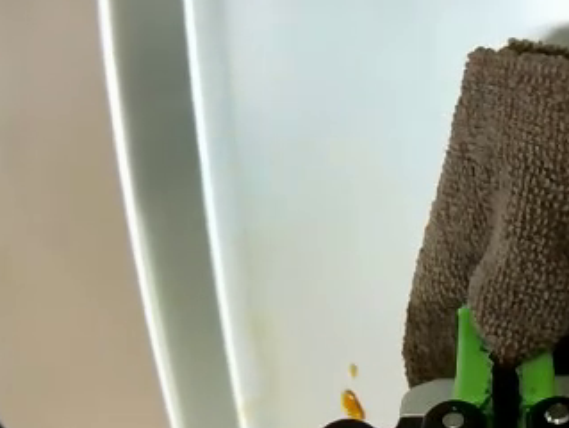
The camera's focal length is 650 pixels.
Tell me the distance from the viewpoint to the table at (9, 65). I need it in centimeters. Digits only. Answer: 32.6
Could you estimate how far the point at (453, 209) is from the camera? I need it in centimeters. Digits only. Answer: 14.0
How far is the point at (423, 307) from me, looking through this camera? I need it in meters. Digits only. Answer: 0.150
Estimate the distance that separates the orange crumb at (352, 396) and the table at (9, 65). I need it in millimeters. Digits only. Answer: 247
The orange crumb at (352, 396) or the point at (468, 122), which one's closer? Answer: point at (468, 122)
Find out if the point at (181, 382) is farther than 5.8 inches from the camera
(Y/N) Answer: Y
